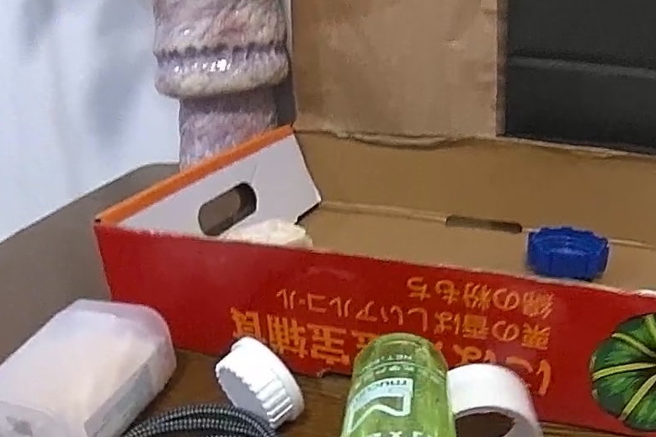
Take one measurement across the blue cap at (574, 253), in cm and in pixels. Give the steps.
True size ≈ 5.1 cm
Edges: (527, 249), (607, 256)
Size in the image = sqrt((607 - 527)^2 + (256 - 249)^2) = 80 px
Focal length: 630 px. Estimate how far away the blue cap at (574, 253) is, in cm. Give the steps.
Depth = focal length * true size / size in the image = 630 * 5.1 / 80 = 40.2 cm
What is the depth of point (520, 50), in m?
0.45
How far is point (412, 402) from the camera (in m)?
0.15
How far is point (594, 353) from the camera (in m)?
0.24
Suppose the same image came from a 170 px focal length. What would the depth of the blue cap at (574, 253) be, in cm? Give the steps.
Depth = focal length * true size / size in the image = 170 * 5.1 / 80 = 10.8 cm
